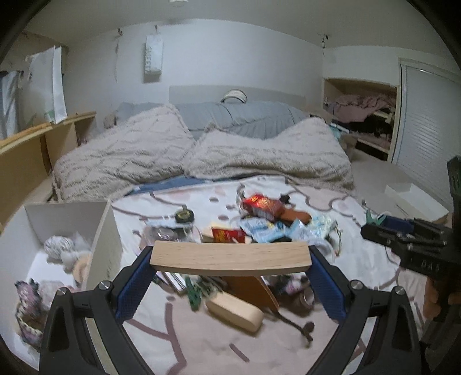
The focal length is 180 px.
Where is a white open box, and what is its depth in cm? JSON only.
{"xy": [103, 231], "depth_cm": 21.6}
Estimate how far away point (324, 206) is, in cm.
47.6
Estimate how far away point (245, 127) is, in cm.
93.2
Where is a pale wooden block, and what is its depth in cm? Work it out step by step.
Pixel: (230, 256)
Edges: (230, 243), (230, 276)
Size in pixels = 276 - 243 = 33 px
Real size ≈ 1.9 cm
Depth = focal length × real size / size in pixels = 180 × 1.9 / 33 = 10.4 cm
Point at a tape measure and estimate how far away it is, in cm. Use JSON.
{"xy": [184, 214], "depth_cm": 42.9}
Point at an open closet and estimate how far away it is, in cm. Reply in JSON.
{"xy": [365, 118], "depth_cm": 97.9}
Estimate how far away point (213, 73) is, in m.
1.036
